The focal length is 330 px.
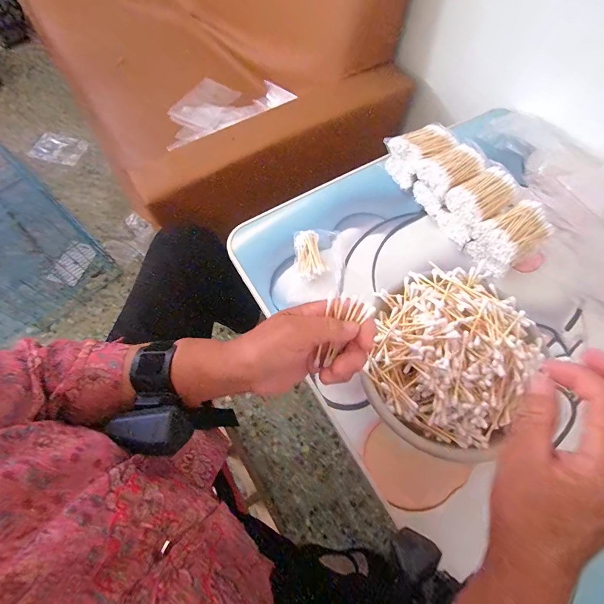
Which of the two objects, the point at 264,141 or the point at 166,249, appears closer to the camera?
the point at 166,249

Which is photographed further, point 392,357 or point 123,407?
point 392,357

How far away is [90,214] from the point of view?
4.013 ft

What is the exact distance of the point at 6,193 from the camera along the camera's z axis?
1.18 metres

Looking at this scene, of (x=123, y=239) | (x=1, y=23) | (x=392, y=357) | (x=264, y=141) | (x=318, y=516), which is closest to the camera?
(x=392, y=357)

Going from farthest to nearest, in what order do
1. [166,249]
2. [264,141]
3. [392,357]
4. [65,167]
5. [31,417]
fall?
[65,167] > [264,141] > [166,249] > [392,357] > [31,417]

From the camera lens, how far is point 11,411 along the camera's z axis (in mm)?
239

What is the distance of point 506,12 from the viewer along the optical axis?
0.69 metres

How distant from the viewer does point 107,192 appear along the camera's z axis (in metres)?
1.31

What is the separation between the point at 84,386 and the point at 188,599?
18.2 cm

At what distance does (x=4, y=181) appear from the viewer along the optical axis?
1153 mm

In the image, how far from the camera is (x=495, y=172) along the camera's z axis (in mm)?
424

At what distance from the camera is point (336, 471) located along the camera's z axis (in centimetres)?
83.0

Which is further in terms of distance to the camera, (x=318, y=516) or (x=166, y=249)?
(x=318, y=516)

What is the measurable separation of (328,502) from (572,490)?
0.73 metres

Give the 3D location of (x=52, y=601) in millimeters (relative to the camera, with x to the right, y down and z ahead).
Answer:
(-130, 156, 172)

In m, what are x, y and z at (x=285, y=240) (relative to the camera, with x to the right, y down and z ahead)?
(-0.023, -0.087, 0.469)

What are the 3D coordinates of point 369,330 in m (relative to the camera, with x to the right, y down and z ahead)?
(0.054, 0.023, 0.265)

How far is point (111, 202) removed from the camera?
4.295 feet

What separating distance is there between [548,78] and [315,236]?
0.73 m

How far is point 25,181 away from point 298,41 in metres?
1.19

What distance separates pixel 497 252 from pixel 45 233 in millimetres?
1368

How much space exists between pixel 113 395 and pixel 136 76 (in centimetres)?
187.6
